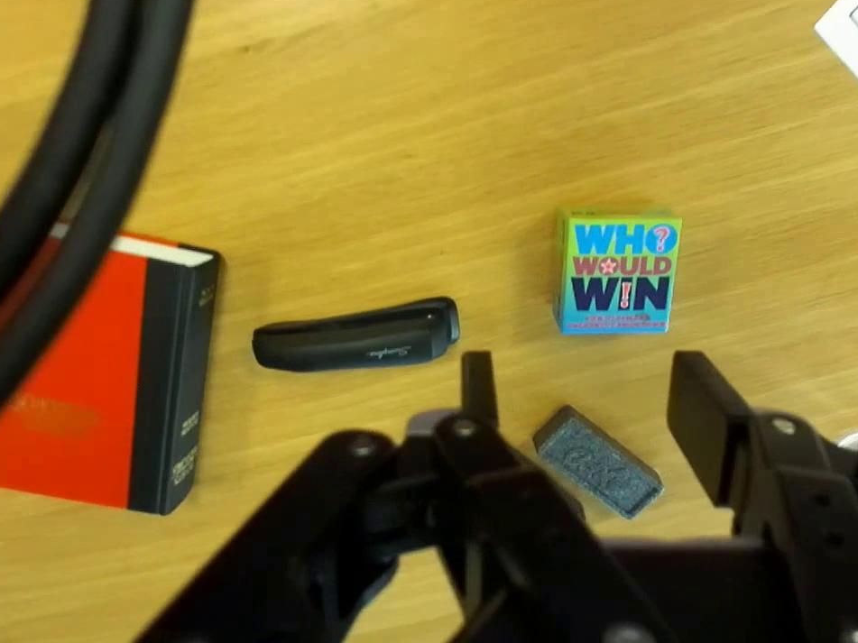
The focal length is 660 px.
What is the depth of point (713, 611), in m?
0.083
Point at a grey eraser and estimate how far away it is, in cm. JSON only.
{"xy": [599, 462], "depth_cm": 62.0}
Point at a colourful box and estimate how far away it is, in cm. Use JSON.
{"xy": [619, 272], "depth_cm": 51.4}
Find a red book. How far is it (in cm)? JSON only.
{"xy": [72, 373], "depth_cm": 52.9}
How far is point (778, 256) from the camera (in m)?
0.572
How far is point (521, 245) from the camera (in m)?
0.559
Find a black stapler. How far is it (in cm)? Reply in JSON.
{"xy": [356, 335], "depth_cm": 53.6}
